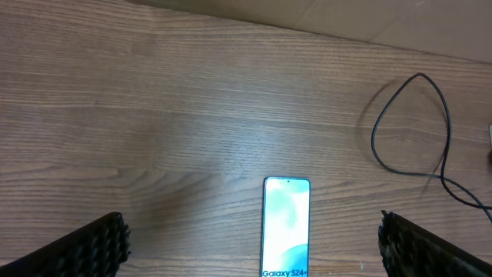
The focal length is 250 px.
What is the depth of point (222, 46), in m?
0.404
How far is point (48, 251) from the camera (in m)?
0.065
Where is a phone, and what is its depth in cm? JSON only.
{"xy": [287, 191], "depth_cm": 39.2}
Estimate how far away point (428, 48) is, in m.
0.467
